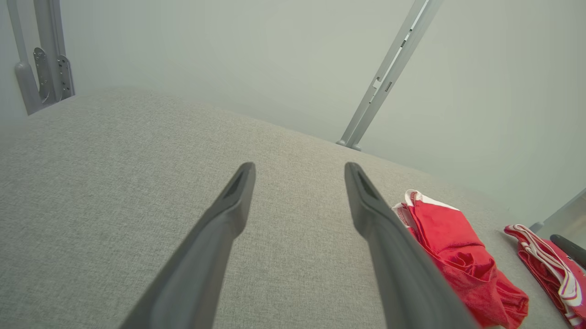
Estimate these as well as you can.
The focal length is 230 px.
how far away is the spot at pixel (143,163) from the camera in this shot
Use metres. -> 0.28 m
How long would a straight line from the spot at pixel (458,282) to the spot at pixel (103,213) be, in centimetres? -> 38 cm
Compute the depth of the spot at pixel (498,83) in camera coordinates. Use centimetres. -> 74 cm
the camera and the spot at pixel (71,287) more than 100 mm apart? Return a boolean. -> true
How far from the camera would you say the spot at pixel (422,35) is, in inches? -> 27 in
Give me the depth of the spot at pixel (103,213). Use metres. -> 0.21 m
